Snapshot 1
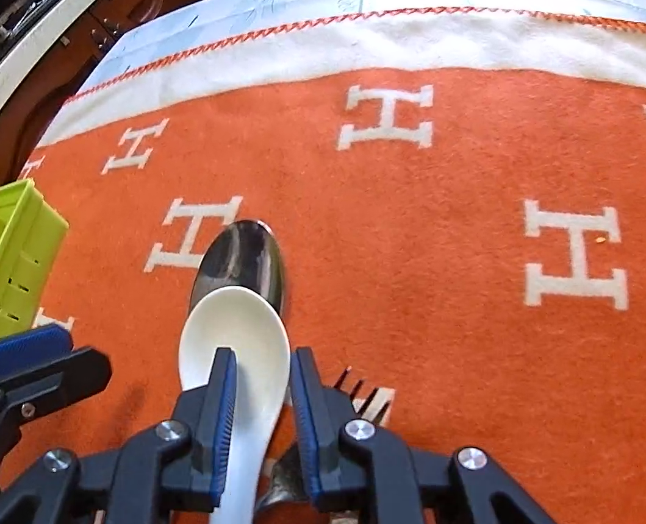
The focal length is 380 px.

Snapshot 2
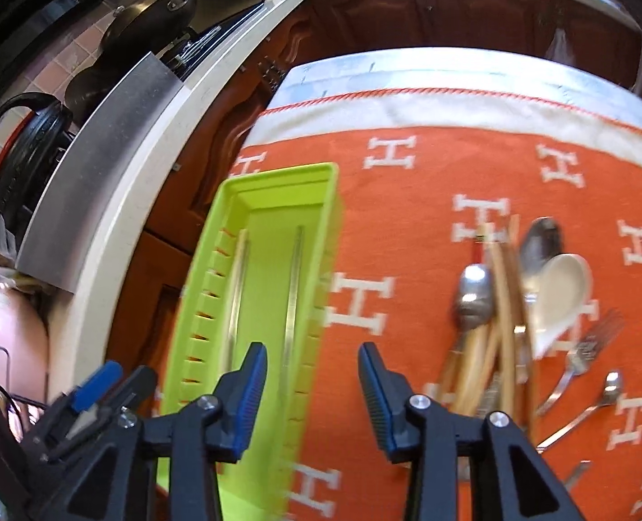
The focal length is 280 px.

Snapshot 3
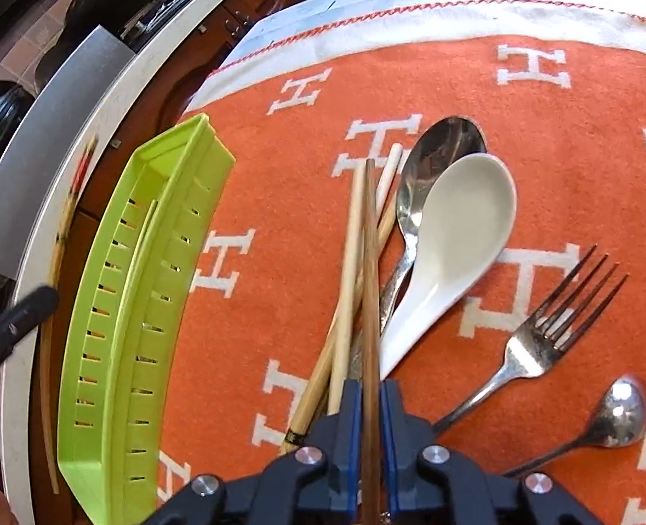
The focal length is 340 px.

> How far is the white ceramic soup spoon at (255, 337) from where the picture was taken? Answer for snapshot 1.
12.3 cm
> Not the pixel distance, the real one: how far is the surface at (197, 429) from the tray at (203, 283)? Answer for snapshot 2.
18.5 cm
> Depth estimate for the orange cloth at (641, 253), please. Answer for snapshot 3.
9.2 cm
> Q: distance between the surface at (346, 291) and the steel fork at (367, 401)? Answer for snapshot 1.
4.2 cm
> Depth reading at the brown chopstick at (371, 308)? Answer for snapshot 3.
13.1 cm
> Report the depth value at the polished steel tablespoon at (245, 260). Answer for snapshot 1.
13.2 cm
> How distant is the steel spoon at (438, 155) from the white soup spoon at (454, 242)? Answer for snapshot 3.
4.1 cm
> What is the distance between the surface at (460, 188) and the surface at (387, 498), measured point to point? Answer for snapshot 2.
24.9 cm
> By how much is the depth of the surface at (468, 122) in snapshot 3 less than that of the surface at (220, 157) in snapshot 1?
6.4 cm
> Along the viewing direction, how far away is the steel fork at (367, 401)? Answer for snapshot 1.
12.1 cm
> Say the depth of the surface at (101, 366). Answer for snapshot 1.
11.6 cm
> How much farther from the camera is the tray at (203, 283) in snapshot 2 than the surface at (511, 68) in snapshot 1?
6.2 cm
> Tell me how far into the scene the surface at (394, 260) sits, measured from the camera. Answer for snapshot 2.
20.7 cm
